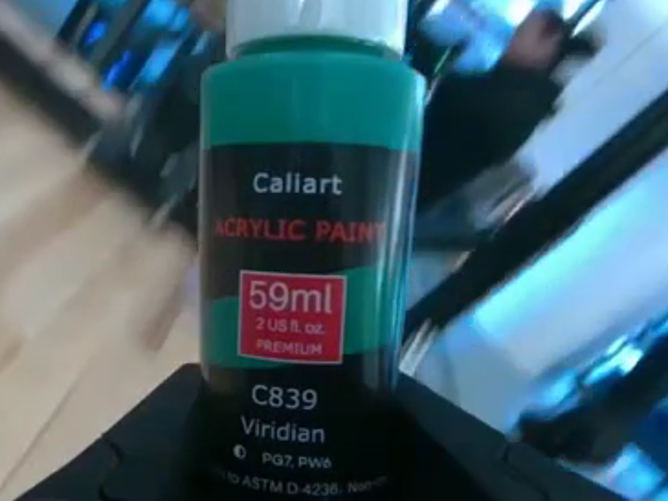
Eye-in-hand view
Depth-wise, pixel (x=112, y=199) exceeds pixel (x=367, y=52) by 537 mm.
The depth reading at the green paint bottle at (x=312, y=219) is 78 mm.
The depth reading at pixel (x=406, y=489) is 86 mm.
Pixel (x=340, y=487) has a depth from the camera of 82 mm.
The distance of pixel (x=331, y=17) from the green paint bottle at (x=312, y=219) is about 26 mm.
